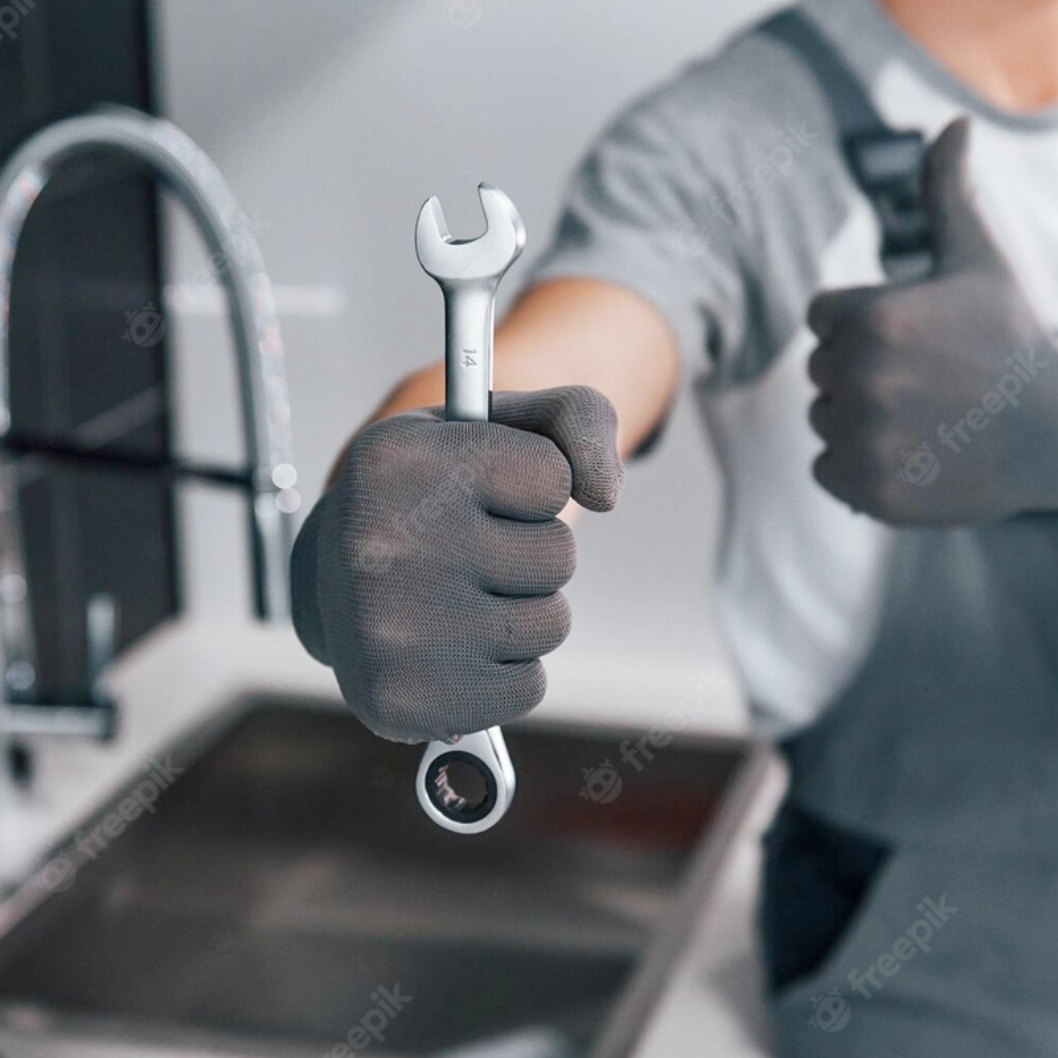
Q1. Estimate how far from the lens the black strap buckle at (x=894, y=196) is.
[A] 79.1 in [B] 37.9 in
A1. [B] 37.9 in

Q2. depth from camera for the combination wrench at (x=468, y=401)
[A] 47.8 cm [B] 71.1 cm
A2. [B] 71.1 cm

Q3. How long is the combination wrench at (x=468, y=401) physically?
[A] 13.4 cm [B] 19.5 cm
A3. [B] 19.5 cm

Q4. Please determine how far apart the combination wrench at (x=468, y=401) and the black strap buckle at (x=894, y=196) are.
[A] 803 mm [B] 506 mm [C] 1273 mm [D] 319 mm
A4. [D] 319 mm

